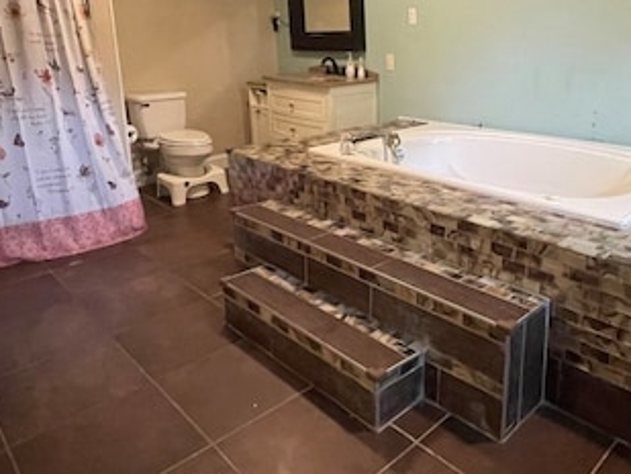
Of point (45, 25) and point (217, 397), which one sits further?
point (45, 25)

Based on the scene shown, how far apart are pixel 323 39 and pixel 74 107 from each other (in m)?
1.88

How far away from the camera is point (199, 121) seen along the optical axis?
14.2ft

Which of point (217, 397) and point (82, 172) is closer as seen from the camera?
point (217, 397)

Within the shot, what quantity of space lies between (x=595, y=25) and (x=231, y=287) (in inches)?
82.5

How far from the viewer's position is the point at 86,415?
6.02 ft

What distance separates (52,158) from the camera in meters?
2.98

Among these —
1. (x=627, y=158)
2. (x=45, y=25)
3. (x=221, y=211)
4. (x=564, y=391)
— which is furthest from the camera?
(x=221, y=211)

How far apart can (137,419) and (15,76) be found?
1.94 metres

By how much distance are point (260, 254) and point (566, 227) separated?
1.30 meters

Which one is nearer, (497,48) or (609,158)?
(609,158)

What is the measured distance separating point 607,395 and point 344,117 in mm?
2601

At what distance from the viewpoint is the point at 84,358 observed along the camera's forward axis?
213 cm

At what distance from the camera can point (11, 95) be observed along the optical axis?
2816 millimetres

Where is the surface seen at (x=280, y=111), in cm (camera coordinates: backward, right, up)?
(-401, -24, 97)

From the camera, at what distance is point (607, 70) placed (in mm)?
2360

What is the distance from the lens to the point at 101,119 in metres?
3.04

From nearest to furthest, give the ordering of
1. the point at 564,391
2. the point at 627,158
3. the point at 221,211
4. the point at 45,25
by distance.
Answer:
the point at 564,391
the point at 627,158
the point at 45,25
the point at 221,211

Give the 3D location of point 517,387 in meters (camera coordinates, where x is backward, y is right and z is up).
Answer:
(-1.52, 0.59, -0.42)

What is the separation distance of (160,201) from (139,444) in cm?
239

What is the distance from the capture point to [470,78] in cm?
303

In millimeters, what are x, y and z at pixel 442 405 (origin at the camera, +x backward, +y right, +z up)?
(-1675, 405, -506)

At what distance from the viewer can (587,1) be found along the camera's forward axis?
2333mm
